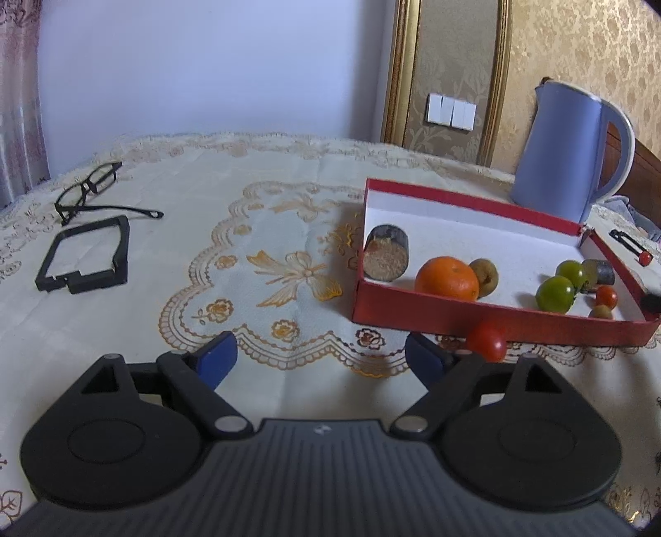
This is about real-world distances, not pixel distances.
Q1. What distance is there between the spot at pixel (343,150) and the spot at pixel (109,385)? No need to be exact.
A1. 55 cm

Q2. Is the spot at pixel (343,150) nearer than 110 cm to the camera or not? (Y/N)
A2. Y

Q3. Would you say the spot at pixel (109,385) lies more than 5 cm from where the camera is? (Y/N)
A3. Y

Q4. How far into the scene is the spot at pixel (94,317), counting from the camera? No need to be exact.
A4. 17 cm

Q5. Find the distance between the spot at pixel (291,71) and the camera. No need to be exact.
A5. 79 cm

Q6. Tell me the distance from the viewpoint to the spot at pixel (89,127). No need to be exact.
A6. 75 cm

